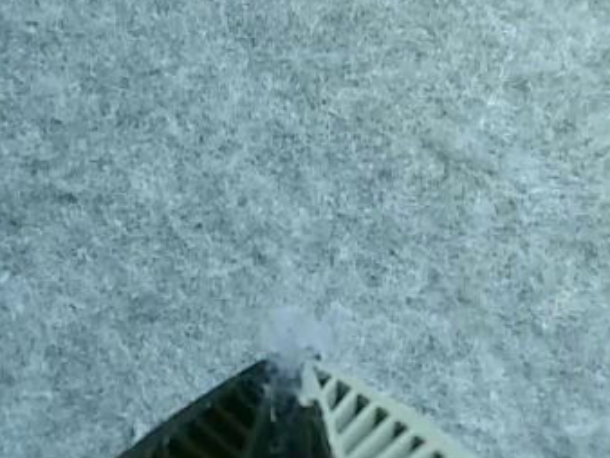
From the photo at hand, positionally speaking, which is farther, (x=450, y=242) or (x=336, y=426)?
(x=450, y=242)

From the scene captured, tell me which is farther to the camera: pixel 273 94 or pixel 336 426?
pixel 273 94

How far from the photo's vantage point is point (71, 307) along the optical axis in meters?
0.175

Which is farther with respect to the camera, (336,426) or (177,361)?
(177,361)

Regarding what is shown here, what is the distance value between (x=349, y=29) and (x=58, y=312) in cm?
8.9

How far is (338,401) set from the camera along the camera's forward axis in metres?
0.123

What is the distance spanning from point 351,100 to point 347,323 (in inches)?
1.95

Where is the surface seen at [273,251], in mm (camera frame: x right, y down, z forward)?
(-7, 5, 174)

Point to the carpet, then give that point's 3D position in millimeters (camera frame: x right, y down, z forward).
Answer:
(488, 87), at (41, -31, 179)

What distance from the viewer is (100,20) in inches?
7.40

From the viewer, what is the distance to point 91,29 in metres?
0.188

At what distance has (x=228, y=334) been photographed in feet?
0.560

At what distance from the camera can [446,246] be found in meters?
0.172

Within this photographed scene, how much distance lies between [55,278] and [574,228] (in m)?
0.112

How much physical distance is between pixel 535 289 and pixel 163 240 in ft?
0.262

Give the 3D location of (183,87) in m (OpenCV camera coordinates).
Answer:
(-0.027, -0.031, 0.183)

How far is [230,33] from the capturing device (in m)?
0.185

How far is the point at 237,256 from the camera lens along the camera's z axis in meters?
0.174
